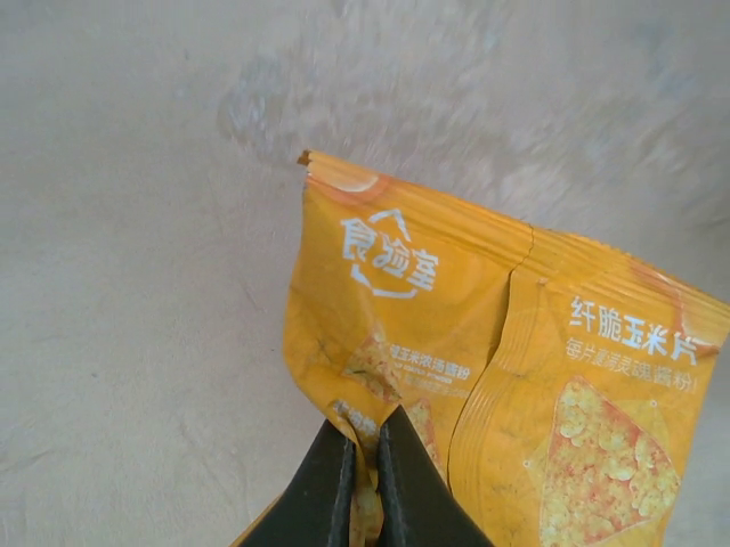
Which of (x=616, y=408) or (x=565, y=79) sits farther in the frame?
(x=565, y=79)

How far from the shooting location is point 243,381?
0.234m

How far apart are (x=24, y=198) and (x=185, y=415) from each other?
146mm

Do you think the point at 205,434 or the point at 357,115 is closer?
the point at 205,434

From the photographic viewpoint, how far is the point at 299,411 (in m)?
0.234

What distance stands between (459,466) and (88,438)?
0.675ft

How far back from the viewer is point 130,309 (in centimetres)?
23.4

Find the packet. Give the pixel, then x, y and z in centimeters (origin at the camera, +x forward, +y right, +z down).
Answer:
[502,377], at (10.5, 3.4, 2.5)

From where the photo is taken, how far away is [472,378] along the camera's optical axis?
102 millimetres

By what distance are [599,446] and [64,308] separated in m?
0.248

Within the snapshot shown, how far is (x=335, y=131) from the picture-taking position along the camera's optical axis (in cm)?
26.1

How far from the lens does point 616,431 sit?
117mm

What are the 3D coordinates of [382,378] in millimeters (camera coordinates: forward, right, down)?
(84, 4, 20)

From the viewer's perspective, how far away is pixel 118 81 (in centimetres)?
25.3

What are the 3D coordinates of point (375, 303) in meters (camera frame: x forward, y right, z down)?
(0.091, 0.003, 0.007)

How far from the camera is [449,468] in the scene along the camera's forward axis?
98 mm

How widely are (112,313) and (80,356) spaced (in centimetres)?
2.6
